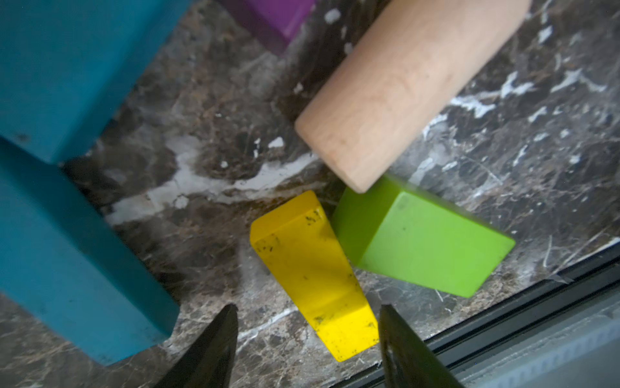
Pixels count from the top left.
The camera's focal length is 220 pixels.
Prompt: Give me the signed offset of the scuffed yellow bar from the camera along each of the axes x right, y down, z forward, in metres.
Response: (0.002, 0.029, 0.090)

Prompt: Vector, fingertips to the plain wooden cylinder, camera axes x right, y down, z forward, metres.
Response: (0.022, -0.074, -0.042)

